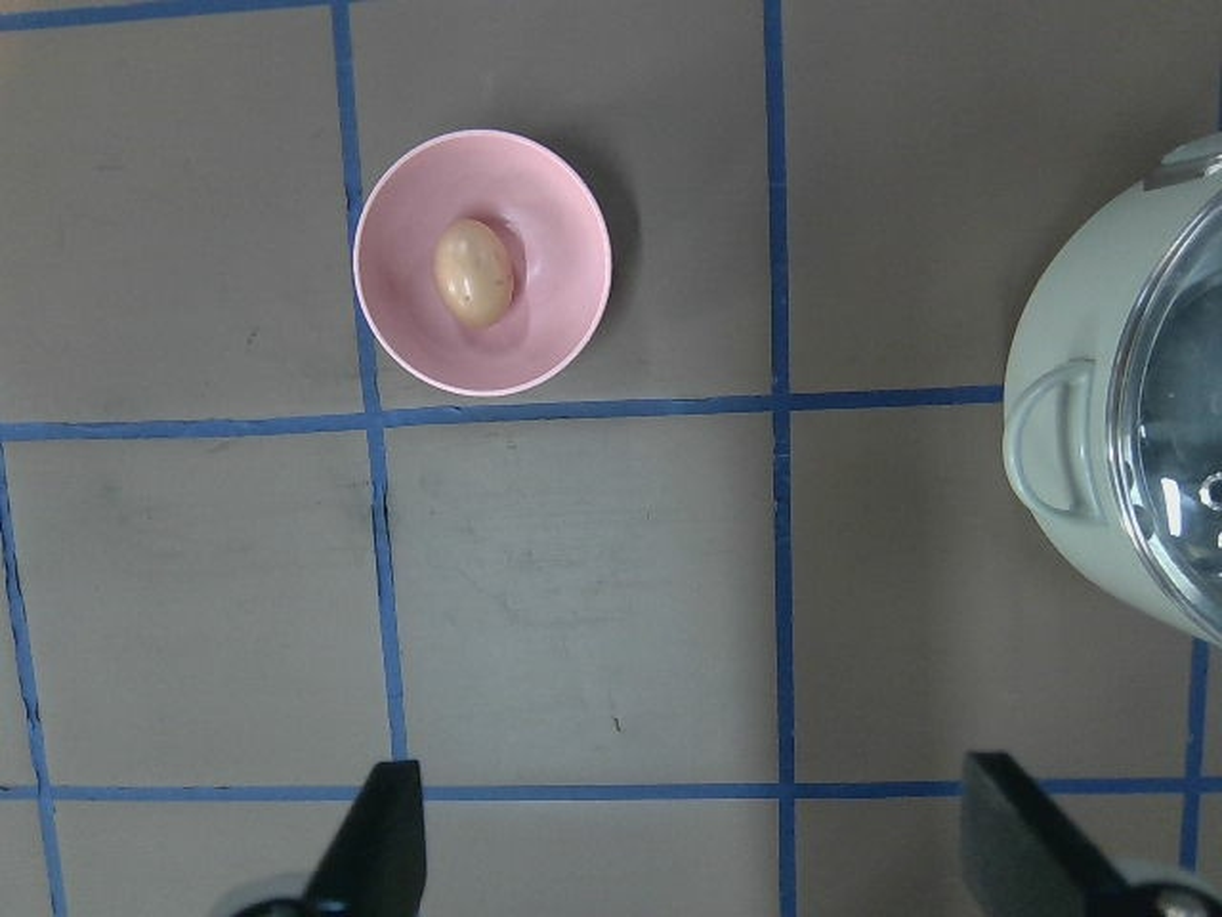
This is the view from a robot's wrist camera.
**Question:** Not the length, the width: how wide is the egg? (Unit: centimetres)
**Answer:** 5.3 cm

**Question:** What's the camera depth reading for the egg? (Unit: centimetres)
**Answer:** 47.3 cm

